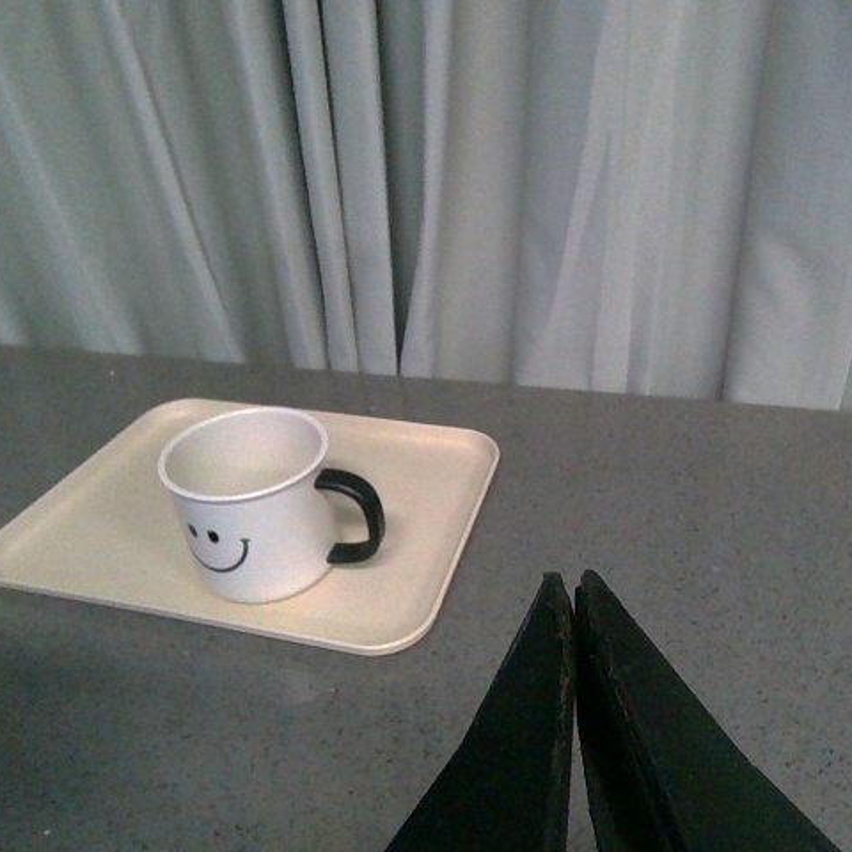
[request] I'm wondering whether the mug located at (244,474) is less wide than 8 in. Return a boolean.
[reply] True
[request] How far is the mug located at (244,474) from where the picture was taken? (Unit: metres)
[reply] Approx. 0.461 m
